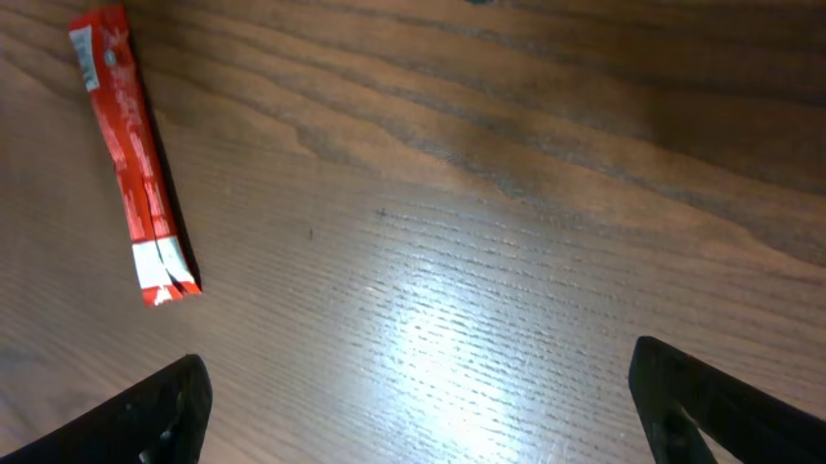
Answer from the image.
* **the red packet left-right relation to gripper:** Left.
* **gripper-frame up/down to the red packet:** Up 7.6 centimetres.
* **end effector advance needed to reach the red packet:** 15.7 centimetres.
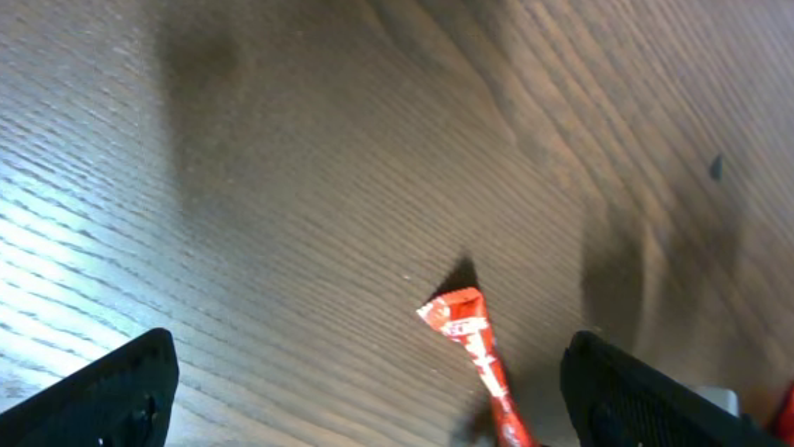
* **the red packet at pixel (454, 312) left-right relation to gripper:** Right.
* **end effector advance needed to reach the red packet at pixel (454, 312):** 11.2 centimetres.
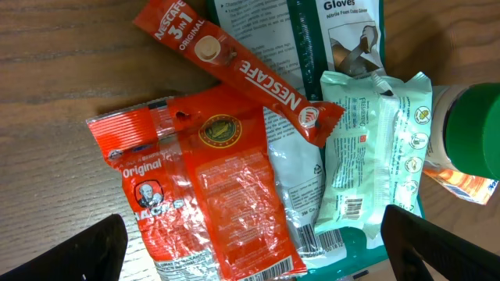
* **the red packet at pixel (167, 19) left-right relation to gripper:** Left.
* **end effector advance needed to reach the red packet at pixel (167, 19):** 11.2 centimetres.
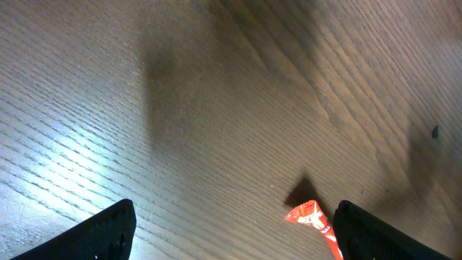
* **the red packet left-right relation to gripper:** Right.
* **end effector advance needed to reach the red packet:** 9.5 centimetres.
